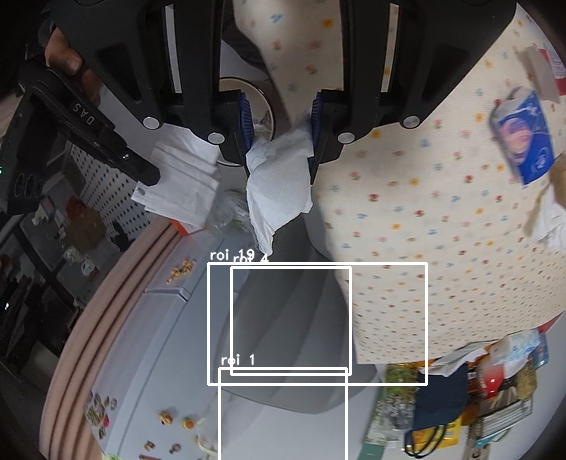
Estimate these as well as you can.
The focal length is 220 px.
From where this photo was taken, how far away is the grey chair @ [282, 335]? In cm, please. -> 49.6
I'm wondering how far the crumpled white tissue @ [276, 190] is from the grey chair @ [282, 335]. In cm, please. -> 48.1
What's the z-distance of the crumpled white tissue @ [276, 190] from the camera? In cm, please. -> 10.0
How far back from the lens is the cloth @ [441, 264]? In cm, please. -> 19.1
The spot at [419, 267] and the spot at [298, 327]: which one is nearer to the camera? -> spot at [419, 267]
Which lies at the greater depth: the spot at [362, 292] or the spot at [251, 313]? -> spot at [251, 313]
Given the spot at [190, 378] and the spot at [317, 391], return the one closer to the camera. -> spot at [317, 391]
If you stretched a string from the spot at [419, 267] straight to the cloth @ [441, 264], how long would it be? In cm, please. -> 2.8
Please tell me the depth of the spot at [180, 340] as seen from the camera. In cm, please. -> 76.8
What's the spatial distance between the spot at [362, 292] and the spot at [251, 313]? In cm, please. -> 25.1
